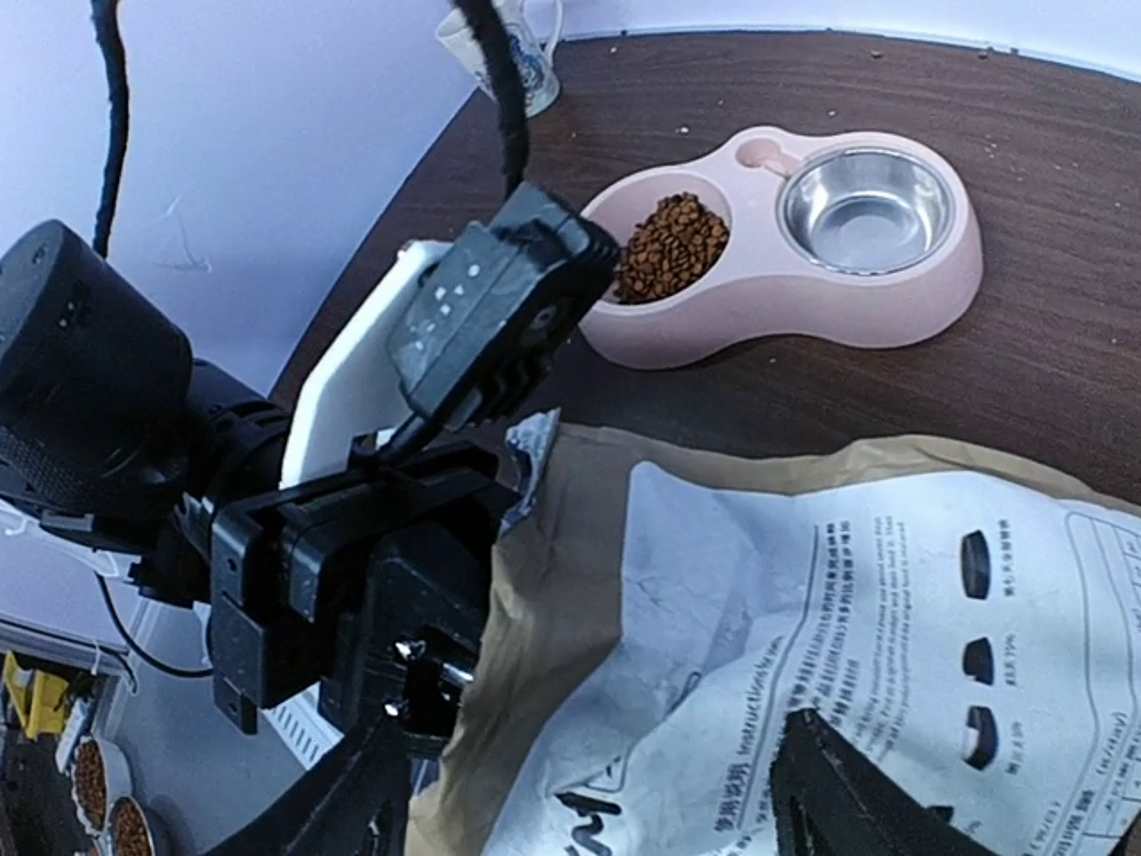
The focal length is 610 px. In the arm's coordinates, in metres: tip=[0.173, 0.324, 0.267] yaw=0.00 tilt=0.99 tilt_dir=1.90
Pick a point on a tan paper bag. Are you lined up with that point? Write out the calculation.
Tan paper bag: pixel (557, 589)
Where the gripper would land if lowered vertically: (796, 720)
Offset right in the image ≈ -0.024 m
Offset up in the image ≈ 0.038 m
Image right, in the arm's axes = (cos(yaw), sin(yaw)) = (cos(0.00), sin(0.00)) = (1.000, 0.000)
Image up, in the arm's axes = (-sin(yaw), cos(yaw)) = (0.000, 1.000)
Move = offset right * image right + offset up * image up = -0.024 * (1.000, 0.000) + 0.038 * (0.000, 1.000) = (-0.024, 0.038) m
Target = tip + move = (0.173, 0.324) + (-0.024, 0.038) = (0.149, 0.362) m
Distance to move = sqrt((-0.024)^2 + 0.038^2) = 0.045 m
Lined up (within 0.02 m)? 0.045 >= 0.02, so no
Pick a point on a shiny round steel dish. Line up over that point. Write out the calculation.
Shiny round steel dish: pixel (865, 213)
Where the gripper would land if lowered vertically: (796, 720)
Offset right in the image ≈ 0.109 m
Offset up in the image ≈ 0.316 m
Image right, in the arm's axes = (cos(yaw), sin(yaw)) = (cos(0.00), sin(0.00)) = (1.000, 0.000)
Image up, in the arm's axes = (-sin(yaw), cos(yaw)) = (0.000, 1.000)
Move = offset right * image right + offset up * image up = 0.109 * (1.000, 0.000) + 0.316 * (0.000, 1.000) = (0.109, 0.316) m
Target = tip + move = (0.173, 0.324) + (0.109, 0.316) = (0.282, 0.640) m
Distance to move = sqrt(0.109^2 + 0.316^2) = 0.334 m
Lined up before moving (within 0.02 m)? 0.334 >= 0.02, so no
